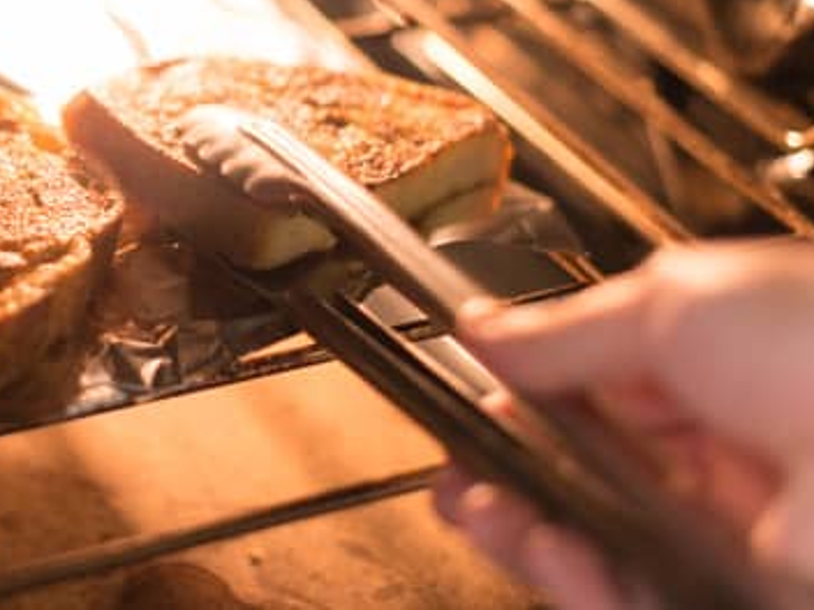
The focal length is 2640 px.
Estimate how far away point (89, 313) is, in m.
0.612
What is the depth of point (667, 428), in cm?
52.0
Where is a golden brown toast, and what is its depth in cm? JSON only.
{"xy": [315, 109], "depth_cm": 66.4}
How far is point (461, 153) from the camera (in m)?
0.655
